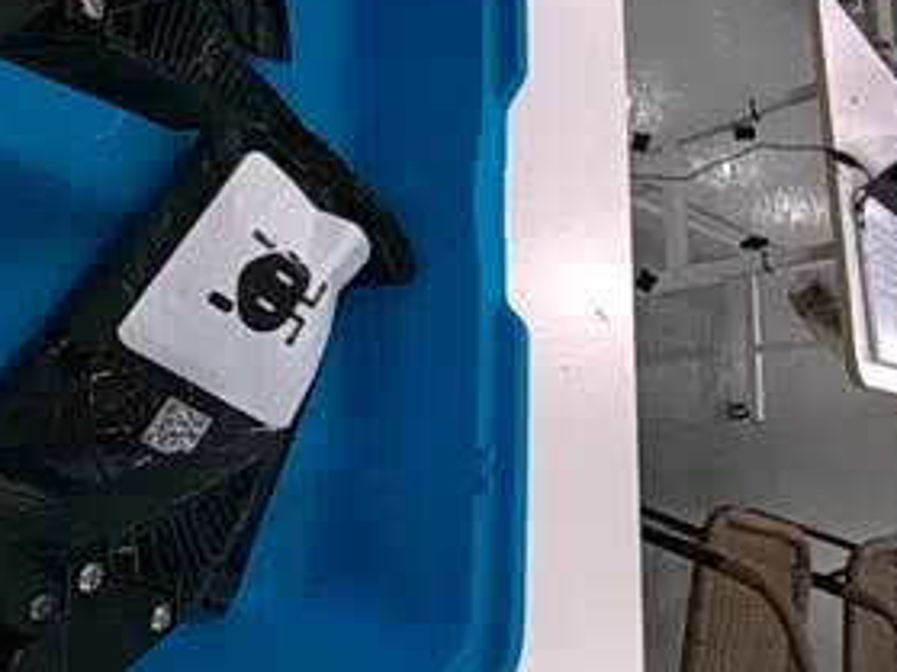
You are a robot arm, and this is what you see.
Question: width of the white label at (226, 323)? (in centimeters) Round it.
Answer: 5 cm

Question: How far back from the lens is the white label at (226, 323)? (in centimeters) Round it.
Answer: 20 cm

